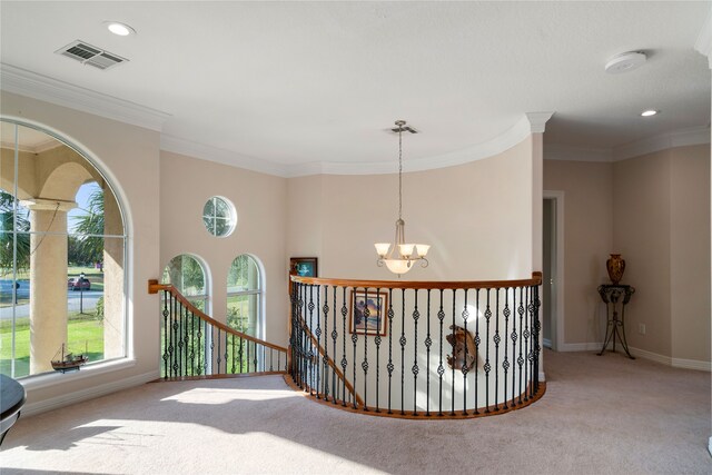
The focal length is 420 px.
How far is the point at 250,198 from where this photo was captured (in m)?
6.49

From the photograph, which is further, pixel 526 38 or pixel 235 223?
pixel 235 223

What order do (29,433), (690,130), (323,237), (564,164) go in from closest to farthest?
(29,433), (690,130), (564,164), (323,237)

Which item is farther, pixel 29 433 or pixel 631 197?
pixel 631 197

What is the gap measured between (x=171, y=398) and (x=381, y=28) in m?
3.34

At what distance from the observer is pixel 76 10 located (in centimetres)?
247

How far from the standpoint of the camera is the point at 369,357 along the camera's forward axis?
6.64 m

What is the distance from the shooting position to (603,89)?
3.56m

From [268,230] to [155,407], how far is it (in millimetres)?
3663

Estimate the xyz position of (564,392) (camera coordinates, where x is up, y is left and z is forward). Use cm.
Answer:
(-137, -185, 377)

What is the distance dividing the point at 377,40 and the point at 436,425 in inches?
105

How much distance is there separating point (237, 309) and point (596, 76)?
5.22 metres

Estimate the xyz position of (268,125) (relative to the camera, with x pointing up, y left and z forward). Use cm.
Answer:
(125, 98, 474)

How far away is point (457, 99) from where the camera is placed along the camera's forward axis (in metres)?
3.88

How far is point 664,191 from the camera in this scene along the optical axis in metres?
4.99

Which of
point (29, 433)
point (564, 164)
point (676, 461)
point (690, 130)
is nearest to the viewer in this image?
point (676, 461)

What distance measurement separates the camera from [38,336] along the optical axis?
355 centimetres

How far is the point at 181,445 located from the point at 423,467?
155 centimetres

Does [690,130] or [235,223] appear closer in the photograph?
[690,130]

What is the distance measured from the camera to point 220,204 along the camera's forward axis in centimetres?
618

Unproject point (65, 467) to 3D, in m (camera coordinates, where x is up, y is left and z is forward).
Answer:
(-1.35, 1.71, 2.49)

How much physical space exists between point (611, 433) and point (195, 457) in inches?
108

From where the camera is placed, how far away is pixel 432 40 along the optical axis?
2787mm
